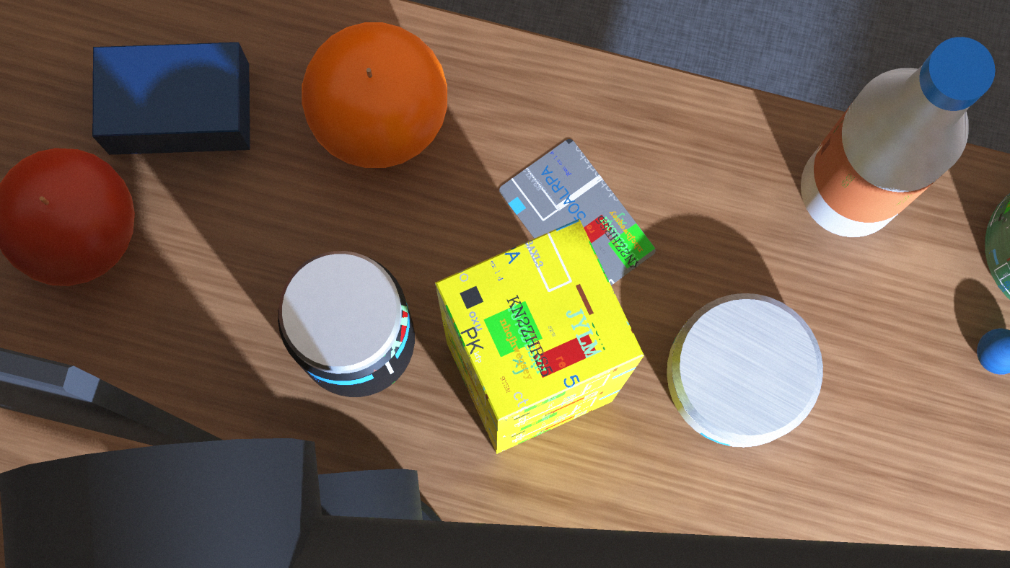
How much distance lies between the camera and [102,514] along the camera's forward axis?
50.9cm

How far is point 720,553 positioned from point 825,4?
113.9 cm

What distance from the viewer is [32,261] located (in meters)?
0.893

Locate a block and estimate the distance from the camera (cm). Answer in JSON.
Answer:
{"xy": [171, 98], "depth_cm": 92.6}

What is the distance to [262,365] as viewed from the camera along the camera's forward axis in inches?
37.11

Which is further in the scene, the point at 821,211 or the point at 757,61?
the point at 757,61

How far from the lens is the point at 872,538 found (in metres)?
0.928

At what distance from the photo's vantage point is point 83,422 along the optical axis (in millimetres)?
748

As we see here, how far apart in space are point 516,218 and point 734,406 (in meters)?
0.171

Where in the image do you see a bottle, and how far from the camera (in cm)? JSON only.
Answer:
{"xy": [896, 139], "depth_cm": 79.9}

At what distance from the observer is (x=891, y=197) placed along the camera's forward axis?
858mm

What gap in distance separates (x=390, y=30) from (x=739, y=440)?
30.1 cm

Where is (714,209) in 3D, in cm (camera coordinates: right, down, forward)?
(12.4, -4.4, 96.1)

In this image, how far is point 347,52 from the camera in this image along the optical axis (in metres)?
0.900

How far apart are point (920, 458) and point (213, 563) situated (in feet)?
1.766

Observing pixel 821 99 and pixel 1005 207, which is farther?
pixel 821 99

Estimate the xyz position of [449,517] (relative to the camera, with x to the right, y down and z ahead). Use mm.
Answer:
(-32, 133, 928)

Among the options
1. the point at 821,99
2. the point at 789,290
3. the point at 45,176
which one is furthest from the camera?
the point at 821,99

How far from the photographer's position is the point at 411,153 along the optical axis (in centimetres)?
92.2
